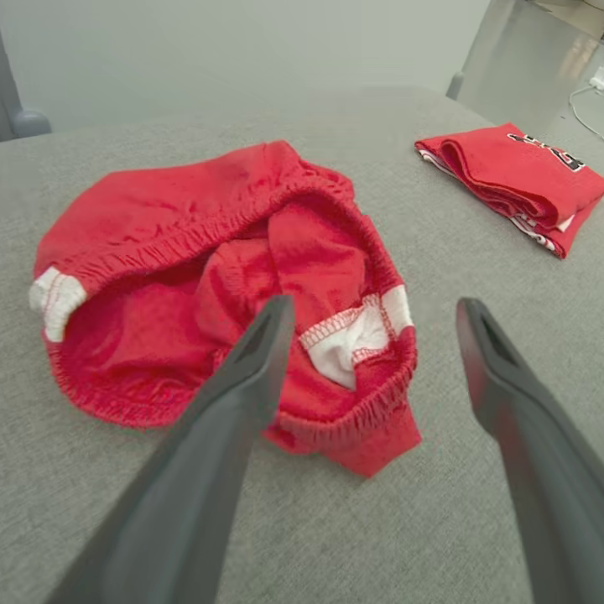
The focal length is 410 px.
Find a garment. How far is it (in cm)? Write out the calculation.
Position in the image: (190, 240)
Opposite edges: (37, 249), (413, 327)
Size in pixels = √((413 - 37)² + (327 - 249)²) = 384 px
Physical size ≈ 16.4 cm
Distance = focal length × physical size / size in pixels = 410 × 16.4 / 384 = 17.5 cm
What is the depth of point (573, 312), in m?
0.327
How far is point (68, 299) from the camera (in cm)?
15.2
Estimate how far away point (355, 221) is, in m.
0.183
